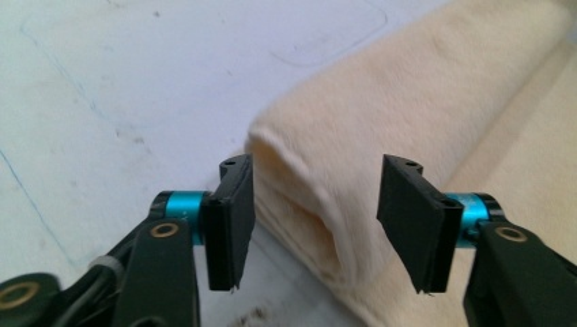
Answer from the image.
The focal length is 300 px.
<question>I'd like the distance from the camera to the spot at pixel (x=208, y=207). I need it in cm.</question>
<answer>roughly 7.2 cm</answer>
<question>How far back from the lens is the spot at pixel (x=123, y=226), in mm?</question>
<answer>roughly 147 mm</answer>
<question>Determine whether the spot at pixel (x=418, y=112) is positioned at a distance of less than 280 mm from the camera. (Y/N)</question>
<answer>Y</answer>
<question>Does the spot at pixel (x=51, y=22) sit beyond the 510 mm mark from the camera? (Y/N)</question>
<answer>N</answer>
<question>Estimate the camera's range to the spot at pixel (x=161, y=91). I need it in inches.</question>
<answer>roughly 8.1 in</answer>
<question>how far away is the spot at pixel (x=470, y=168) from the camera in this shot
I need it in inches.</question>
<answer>roughly 7.6 in</answer>
